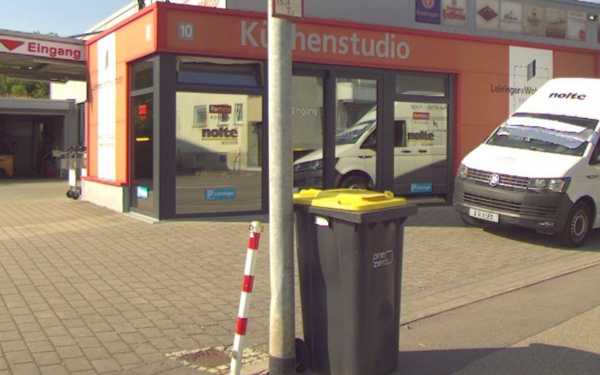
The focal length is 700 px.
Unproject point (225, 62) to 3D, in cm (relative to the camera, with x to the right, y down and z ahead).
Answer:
(-119, -194, 1104)

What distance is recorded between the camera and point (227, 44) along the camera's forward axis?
10726 millimetres

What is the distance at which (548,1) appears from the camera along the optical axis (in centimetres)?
1636

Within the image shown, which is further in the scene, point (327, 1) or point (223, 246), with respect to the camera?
point (327, 1)

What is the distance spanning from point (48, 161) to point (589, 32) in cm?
1796

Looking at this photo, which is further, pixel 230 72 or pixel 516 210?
pixel 230 72

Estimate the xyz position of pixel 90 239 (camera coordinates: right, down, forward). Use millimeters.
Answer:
(-2610, 620, 8629)

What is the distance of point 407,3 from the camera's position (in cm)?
1428

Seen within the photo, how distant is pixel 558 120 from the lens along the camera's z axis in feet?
34.7

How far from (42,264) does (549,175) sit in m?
6.62

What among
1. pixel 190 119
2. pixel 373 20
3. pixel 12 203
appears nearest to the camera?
pixel 373 20

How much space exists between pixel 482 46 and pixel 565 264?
624 cm

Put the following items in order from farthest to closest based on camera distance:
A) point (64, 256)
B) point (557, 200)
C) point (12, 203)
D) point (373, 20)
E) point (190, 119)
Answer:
point (190, 119) → point (12, 203) → point (373, 20) → point (557, 200) → point (64, 256)

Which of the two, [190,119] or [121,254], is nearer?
[121,254]

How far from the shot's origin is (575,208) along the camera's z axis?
982 cm

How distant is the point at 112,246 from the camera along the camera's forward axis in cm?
824

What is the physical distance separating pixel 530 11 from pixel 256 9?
7.06 meters

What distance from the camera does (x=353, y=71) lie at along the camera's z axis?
39.3 feet

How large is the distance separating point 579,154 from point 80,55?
974 cm

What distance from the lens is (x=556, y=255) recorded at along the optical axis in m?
9.00

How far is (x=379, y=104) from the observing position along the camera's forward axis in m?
12.3

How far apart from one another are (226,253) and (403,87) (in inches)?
232

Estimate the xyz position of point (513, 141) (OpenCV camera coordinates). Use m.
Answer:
(3.19, -0.66, 10.51)
